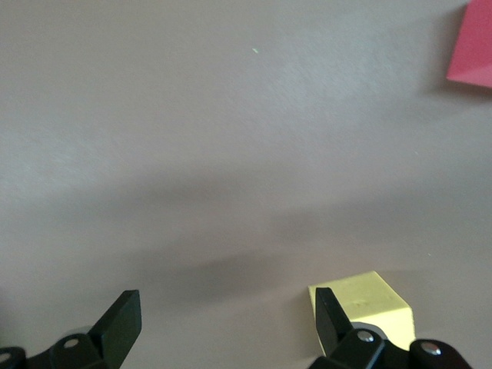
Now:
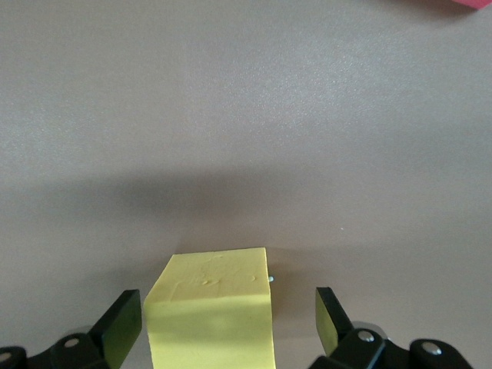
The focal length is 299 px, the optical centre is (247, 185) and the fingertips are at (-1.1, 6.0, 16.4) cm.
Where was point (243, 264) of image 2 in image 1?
[370, 286]
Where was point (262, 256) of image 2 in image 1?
[379, 279]
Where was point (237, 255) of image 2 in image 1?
[360, 280]
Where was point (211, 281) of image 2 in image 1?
[360, 303]
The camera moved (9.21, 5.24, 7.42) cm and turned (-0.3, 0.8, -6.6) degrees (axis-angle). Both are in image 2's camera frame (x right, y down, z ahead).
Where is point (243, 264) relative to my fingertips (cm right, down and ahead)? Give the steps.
In image 1: (370, 286)
Lens distortion: small
With the camera's turn undone = (370, 286) rotated by (0.3, -0.8, 6.6) degrees = (353, 297)
Shift in x = 353 - 243 = 110 px
Pixels from centre = 353 - 247 = 106 px
Depth = (focal length * move right - pixels from centre * move ahead) / shift = (299 * 9.21 - 106 * 7.42) / 110 = (2753.79 - 786.52) / 110 = 1967.27 / 110 = 17.9 cm
Right of the camera = (x - centre x) * depth / focal length = (243 - 247) * 17.9 / 299 = -0.2 cm
Down from the camera = (y - centre y) * depth / focal length = (264 - 185) * 17.9 / 299 = 4.7 cm
From the fingertips = (right, down, depth) - fingertips = (-0.2, 4.7, 17.9) - (-1.1, 6.0, 16.4) = (0.9, -1.3, 1.5) cm
Would the fingertips close on that exact spot? no
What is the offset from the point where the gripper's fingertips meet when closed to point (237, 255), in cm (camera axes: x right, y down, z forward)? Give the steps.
In image 1: (360, 280)
Lens distortion: small
With the camera's turn undone = (360, 280) rotated by (0.3, -0.8, 6.6) degrees = (344, 290)
Shift in x = 344 - 237 = 107 px
Pixels from centre = 344 - 247 = 97 px
Depth = (focal length * move right - pixels from centre * move ahead) / shift = (299 * 9.21 - 97 * 7.42) / 107 = (2753.79 - 719.74) / 107 = 2034.05 / 107 = 19.0 cm
Right of the camera = (x - centre x) * depth / focal length = (237 - 247) * 19.0 / 299 = -0.6 cm
Down from the camera = (y - centre y) * depth / focal length = (255 - 185) * 19.0 / 299 = 4.4 cm
From the fingertips = (right, down, depth) - fingertips = (-0.6, 4.4, 19.0) - (-1.1, 6.0, 16.4) = (0.5, -1.6, 2.6) cm
Would the fingertips close on that exact spot? no
